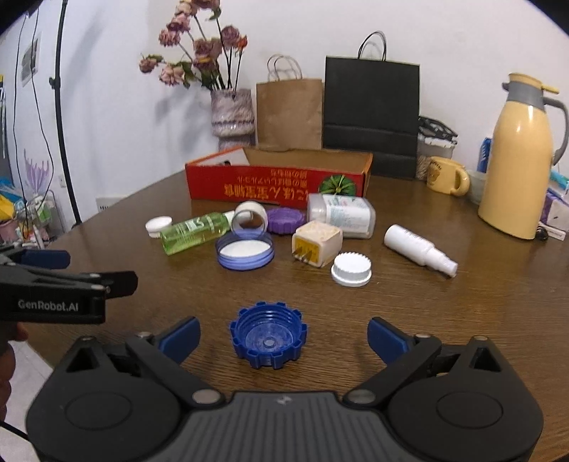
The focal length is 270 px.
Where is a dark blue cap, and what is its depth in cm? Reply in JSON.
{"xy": [267, 332], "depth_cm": 19.0}
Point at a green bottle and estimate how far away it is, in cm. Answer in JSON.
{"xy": [186, 235], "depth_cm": 30.4}
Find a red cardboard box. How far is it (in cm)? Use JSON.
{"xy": [242, 173], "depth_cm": 42.5}
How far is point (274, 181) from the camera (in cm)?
41.4
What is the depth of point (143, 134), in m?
0.90
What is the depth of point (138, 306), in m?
0.23
